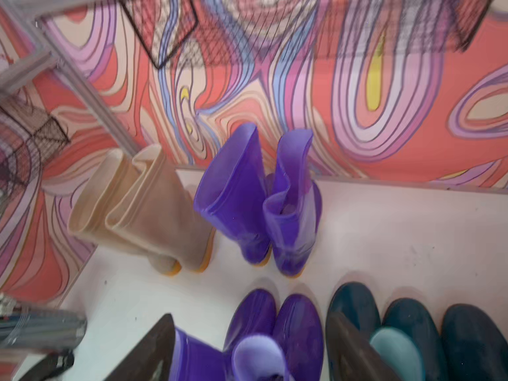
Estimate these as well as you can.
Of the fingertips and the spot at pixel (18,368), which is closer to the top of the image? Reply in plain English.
The fingertips are nearer the top of the image than the spot at pixel (18,368).
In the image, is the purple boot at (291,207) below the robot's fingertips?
No.
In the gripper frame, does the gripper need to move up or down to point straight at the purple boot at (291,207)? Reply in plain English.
Move the gripper down.
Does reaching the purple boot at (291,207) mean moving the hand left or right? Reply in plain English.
I'd say right.
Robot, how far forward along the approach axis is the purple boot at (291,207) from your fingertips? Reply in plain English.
About 0.185 m.
